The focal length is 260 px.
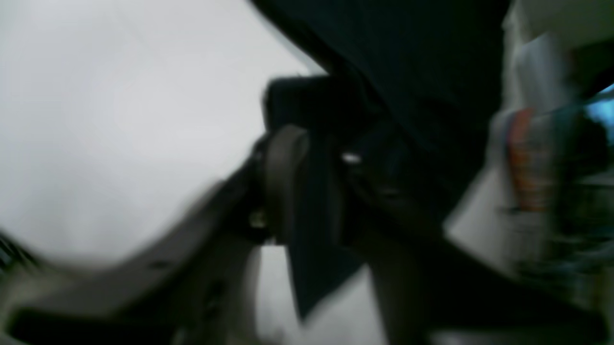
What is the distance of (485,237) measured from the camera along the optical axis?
1.189ft

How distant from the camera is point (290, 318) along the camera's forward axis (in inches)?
6.42

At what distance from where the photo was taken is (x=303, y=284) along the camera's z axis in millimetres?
167

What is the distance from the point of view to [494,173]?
1.258ft

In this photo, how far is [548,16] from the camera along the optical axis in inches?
21.85

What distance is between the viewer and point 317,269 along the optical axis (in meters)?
0.173

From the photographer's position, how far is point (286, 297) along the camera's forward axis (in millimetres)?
161
